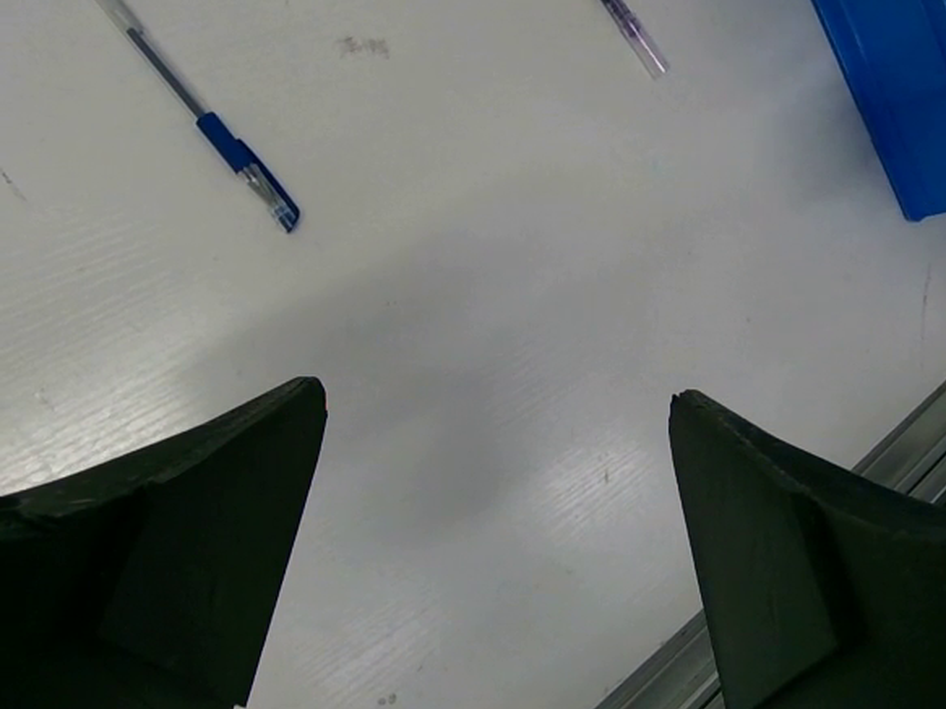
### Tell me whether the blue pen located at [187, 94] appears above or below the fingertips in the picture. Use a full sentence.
In the picture, the blue pen located at [187, 94] is above the fingertips.

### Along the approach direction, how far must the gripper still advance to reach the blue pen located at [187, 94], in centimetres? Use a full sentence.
Looking down the gripper's axis, the fingertips are behind the blue pen located at [187, 94] by 19 centimetres.

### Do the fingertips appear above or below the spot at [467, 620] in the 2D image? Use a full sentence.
In the 2D image, the fingertips are above the spot at [467, 620].

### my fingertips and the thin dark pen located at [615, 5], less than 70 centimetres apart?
yes

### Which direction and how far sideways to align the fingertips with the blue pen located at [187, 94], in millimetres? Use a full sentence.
Laterally, the blue pen located at [187, 94] lies away from the gripper tips by 153 millimetres left.

